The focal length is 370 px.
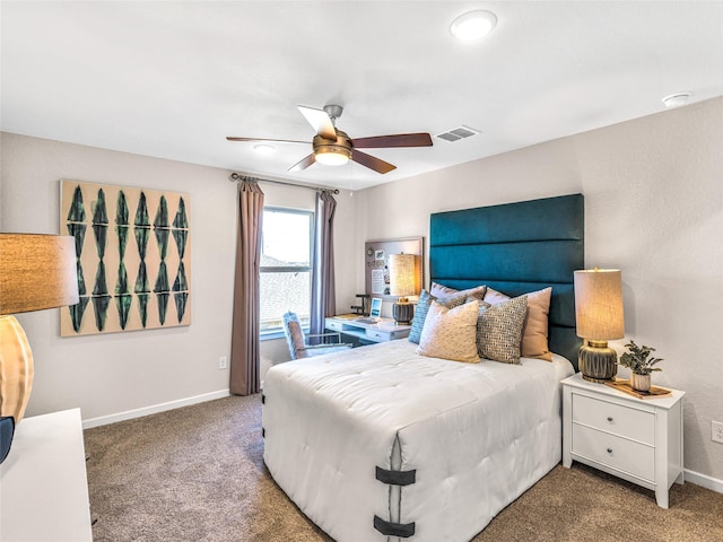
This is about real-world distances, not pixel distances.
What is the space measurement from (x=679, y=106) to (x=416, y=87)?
1.72 m

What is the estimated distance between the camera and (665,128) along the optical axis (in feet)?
7.98

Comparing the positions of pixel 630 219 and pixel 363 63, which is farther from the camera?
pixel 630 219

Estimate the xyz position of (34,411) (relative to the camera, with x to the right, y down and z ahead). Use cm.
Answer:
(-261, 112, 293)

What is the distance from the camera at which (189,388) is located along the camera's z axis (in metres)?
3.69

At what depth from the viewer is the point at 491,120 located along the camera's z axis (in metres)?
2.61

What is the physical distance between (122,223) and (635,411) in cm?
415

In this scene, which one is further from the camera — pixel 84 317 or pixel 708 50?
pixel 84 317

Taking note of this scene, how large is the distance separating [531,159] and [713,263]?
1.44m

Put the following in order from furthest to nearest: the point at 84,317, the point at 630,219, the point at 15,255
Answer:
the point at 84,317
the point at 630,219
the point at 15,255

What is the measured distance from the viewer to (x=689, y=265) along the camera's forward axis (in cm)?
234

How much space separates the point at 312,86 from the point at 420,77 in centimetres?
62

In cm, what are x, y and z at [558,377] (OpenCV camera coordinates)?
(137, 74, 256)

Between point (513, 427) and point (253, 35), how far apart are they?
2.45 m

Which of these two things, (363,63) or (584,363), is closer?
(363,63)

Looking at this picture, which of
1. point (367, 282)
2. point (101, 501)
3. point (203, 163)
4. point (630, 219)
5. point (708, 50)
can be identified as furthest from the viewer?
point (367, 282)

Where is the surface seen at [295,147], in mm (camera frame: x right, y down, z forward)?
(-574, -1075, 3195)

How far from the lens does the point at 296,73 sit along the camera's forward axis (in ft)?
6.53

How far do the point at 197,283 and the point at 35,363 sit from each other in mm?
1368

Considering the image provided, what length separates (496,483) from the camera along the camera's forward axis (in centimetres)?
202

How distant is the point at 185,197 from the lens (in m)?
3.64

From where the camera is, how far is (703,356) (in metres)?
2.31

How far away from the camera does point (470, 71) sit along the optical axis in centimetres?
197
